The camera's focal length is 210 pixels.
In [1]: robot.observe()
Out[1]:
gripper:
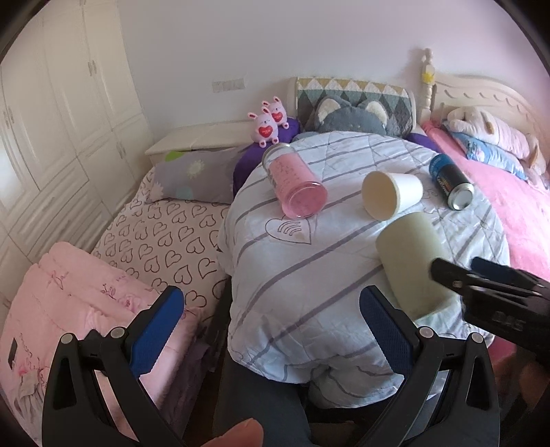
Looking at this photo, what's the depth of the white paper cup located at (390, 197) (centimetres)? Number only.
25.4

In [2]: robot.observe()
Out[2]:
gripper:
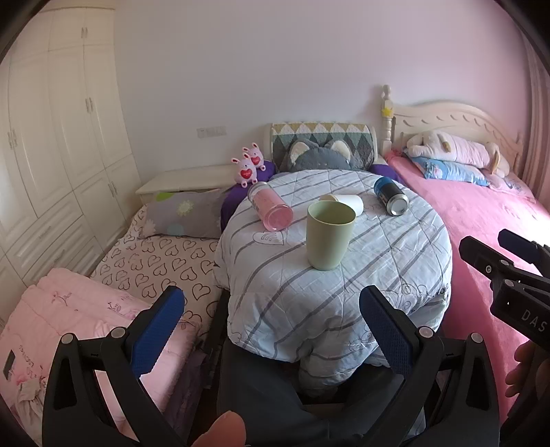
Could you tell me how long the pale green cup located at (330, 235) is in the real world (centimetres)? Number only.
12.2

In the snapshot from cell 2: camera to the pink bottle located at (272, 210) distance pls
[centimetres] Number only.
43.4

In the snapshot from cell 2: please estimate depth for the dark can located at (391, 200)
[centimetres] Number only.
44.5

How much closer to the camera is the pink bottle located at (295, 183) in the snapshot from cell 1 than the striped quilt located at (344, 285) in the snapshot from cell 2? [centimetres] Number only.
5.1

